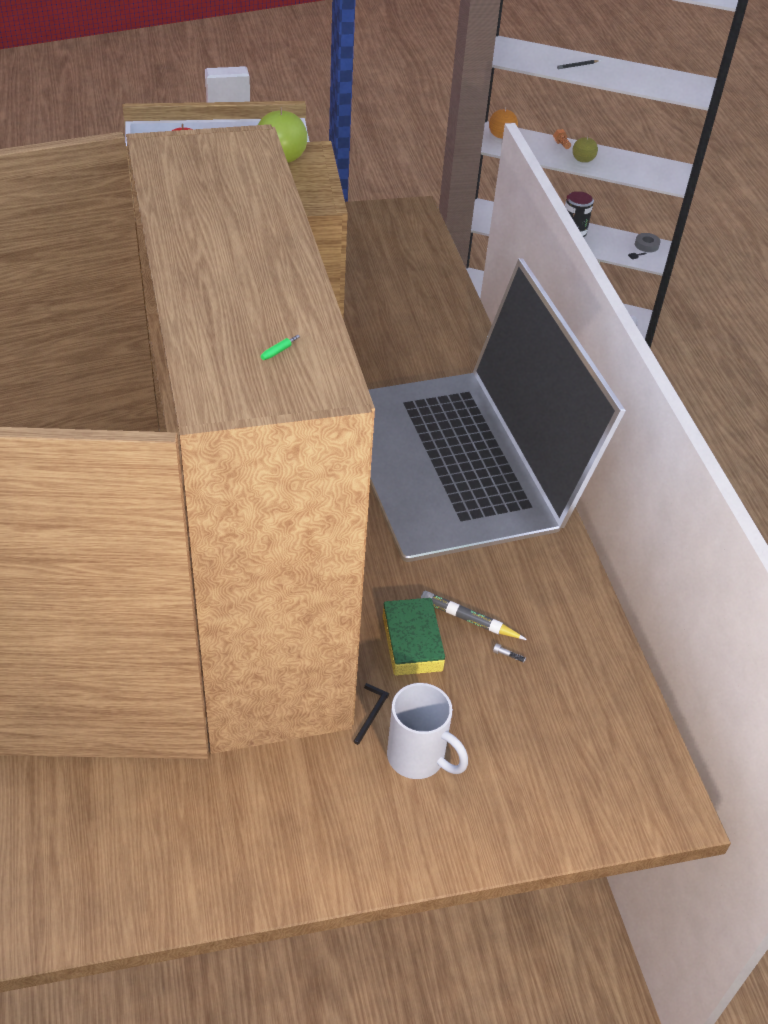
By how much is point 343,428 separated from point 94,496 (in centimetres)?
23.2

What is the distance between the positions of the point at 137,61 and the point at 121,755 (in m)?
3.576

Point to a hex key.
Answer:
[373, 712]

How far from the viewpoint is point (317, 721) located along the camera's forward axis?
4.489 ft

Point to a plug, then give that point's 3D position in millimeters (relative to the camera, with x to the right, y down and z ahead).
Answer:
(278,348), at (-98, -152, 1073)

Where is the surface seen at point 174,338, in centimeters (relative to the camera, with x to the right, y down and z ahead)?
(-19.8, -16.4, 108.6)

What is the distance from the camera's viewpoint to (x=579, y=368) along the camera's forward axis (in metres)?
1.580

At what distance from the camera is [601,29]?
4.700 metres

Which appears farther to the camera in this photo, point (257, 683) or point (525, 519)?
point (525, 519)

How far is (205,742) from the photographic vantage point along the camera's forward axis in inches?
52.33

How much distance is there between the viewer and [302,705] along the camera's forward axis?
52.61 inches

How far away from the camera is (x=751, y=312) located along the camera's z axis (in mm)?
3395

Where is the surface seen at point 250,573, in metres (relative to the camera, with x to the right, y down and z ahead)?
(-0.133, 0.061, 1.147)

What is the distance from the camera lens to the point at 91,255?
143.0 cm

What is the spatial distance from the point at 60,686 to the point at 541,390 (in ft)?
2.646

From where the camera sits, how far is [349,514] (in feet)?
3.671

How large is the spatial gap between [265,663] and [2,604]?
285 millimetres

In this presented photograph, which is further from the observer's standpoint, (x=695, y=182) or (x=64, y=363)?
(x=695, y=182)

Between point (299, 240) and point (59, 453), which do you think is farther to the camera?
point (299, 240)
